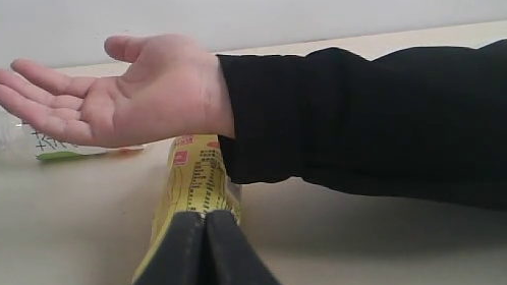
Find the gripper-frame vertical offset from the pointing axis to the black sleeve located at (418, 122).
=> 30 mm down.
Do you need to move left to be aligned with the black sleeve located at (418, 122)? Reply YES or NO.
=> NO.
